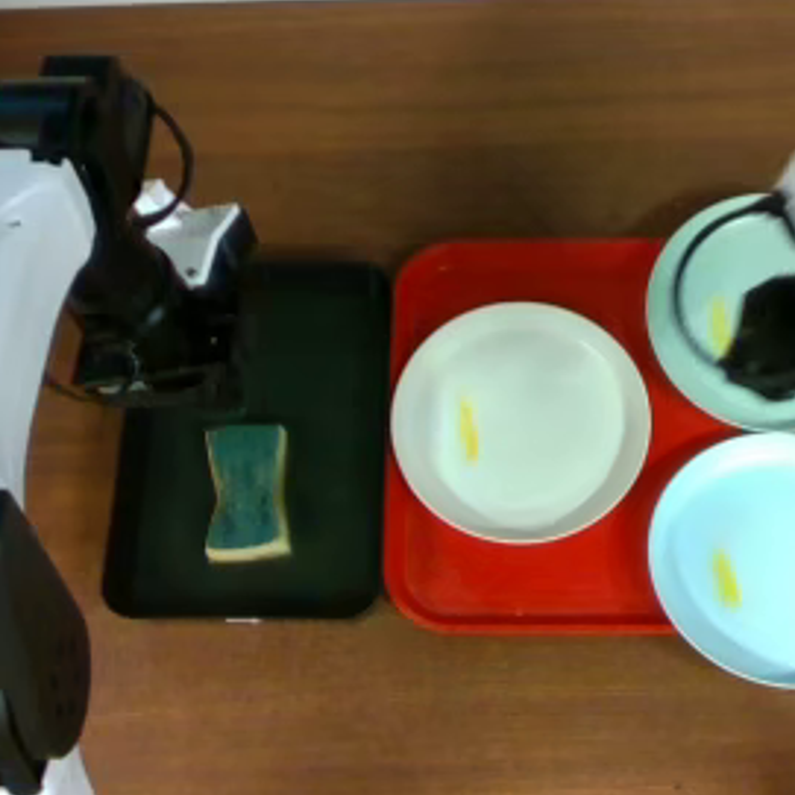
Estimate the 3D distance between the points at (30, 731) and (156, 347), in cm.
27.2
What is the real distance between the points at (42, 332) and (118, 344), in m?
0.15
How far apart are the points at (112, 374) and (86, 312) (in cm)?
6.4
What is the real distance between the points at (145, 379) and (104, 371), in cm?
2.8
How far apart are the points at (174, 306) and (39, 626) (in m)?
0.26
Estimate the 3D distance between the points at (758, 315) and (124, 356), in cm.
35.2
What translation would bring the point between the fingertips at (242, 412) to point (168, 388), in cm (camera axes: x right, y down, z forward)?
-2.5, -1.4, -8.1
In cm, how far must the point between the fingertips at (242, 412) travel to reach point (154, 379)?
10.0
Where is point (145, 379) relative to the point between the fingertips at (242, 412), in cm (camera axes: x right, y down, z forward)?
-3.5, -1.9, -9.3
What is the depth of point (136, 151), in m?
0.71
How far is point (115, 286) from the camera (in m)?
0.68
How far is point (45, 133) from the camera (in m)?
0.58
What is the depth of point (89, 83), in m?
0.61
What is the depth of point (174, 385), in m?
0.75
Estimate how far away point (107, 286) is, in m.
0.68
